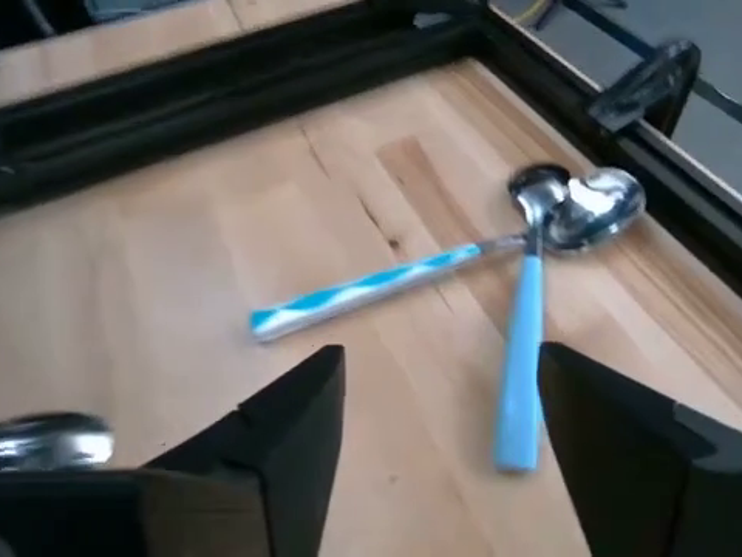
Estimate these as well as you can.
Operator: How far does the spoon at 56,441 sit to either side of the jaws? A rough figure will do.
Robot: It comes to 5in to the left.
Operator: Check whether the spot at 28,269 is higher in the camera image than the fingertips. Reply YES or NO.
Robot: YES.
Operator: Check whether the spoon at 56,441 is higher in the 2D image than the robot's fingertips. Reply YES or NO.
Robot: NO.
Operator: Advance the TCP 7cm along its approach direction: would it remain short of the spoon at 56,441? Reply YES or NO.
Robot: NO
